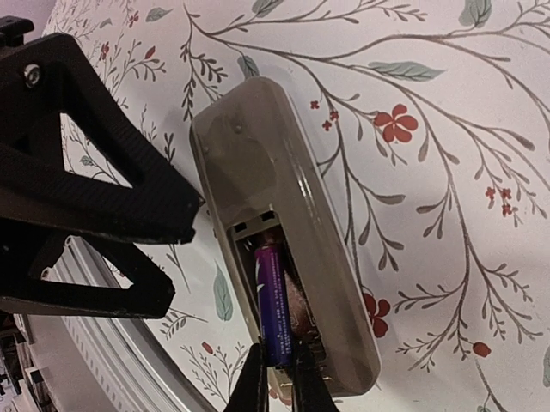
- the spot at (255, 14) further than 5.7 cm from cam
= yes
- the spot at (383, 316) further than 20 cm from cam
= no
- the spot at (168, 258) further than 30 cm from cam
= no
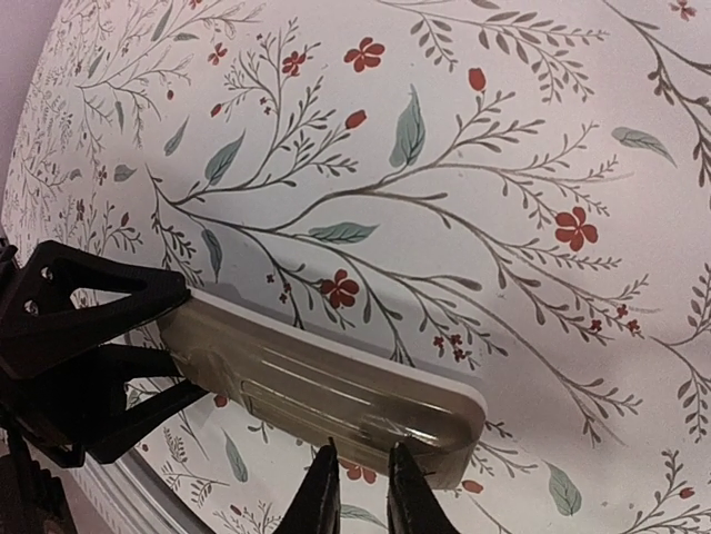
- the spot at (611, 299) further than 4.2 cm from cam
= yes
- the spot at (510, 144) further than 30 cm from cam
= no
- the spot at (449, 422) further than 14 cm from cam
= no
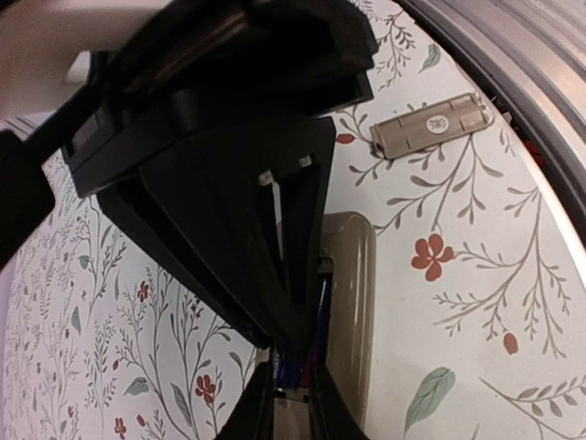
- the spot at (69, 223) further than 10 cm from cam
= yes
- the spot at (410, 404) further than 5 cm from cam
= yes
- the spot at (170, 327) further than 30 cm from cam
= no
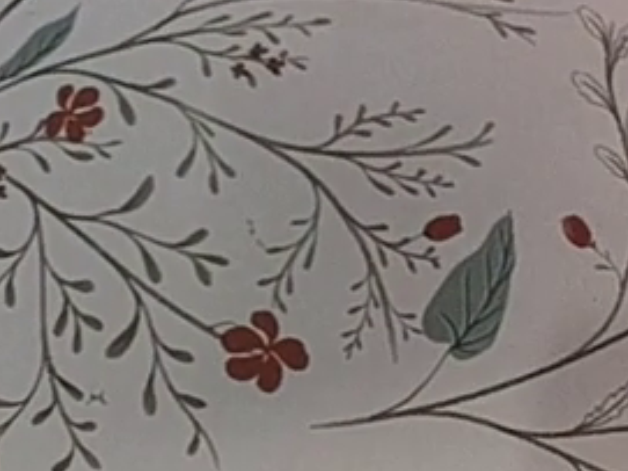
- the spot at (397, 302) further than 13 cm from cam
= yes
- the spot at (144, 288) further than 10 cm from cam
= yes
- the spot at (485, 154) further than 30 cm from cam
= no
